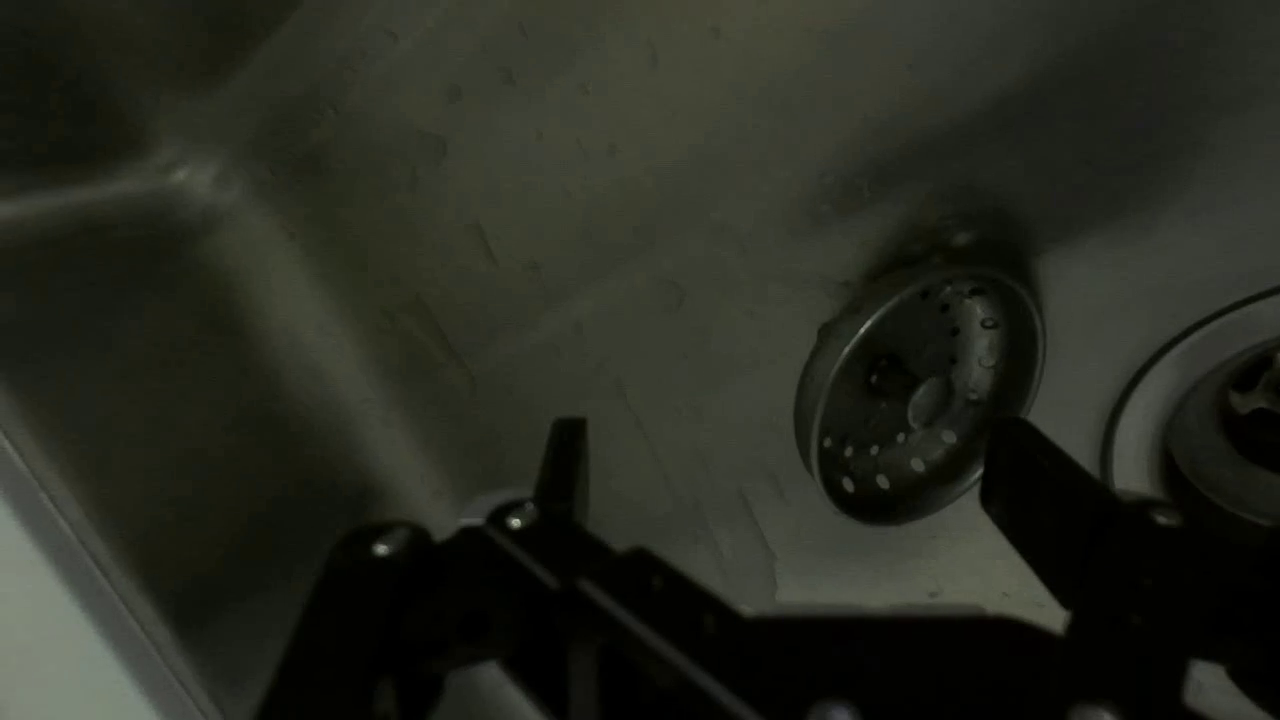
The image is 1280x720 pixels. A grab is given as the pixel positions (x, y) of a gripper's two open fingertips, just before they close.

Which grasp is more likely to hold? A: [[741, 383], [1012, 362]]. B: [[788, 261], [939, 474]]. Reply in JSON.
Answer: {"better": "A", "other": "slips"}

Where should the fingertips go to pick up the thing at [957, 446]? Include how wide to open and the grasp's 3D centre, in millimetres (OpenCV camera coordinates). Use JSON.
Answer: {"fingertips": [[872, 253], [917, 523]], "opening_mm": 88, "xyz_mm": [74, 10, 216]}

